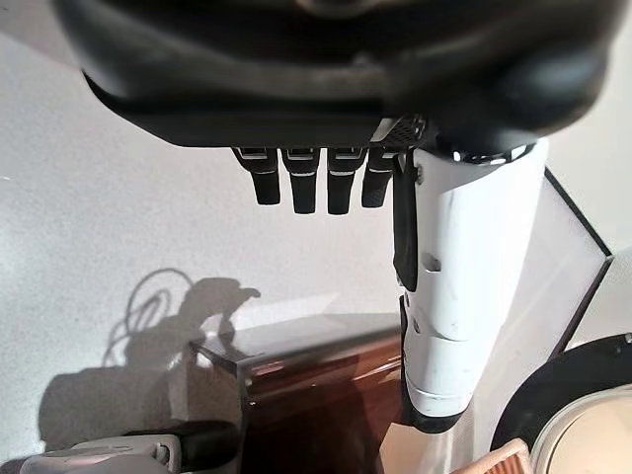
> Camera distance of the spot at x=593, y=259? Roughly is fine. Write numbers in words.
One hundred twenty-nine centimetres.
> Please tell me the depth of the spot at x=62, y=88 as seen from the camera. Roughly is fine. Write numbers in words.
Sixty-two centimetres.
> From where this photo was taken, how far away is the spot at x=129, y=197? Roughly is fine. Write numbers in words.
Fifty-nine centimetres.
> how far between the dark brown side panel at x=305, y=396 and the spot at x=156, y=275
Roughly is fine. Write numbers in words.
Forty-two centimetres.
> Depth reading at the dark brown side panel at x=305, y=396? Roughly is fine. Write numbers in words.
Twenty-six centimetres.
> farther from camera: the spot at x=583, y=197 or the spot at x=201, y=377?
The spot at x=583, y=197.
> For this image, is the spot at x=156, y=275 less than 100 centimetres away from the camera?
Yes.
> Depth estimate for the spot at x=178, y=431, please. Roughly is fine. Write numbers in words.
Forty-nine centimetres.
